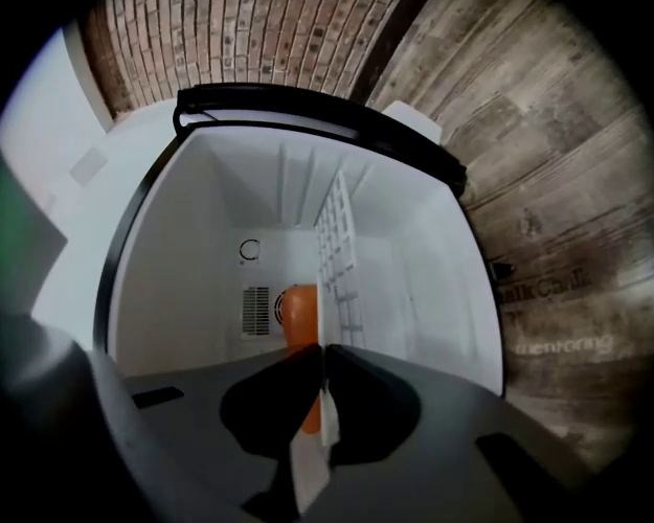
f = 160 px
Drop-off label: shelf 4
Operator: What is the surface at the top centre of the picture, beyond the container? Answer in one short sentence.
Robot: It is a surface with a brick pattern.
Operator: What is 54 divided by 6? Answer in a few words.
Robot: 9
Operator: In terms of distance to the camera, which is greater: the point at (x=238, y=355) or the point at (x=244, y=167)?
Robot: The point at (x=238, y=355).
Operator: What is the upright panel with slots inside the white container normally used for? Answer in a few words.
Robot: dividing the space inside
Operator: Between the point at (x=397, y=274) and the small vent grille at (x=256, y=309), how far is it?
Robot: ~308 mm.
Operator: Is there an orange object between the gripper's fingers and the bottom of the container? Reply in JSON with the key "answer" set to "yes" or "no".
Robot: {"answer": "yes"}
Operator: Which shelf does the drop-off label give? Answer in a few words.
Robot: shelf 4
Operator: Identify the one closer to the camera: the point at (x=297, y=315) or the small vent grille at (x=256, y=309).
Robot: The point at (x=297, y=315).
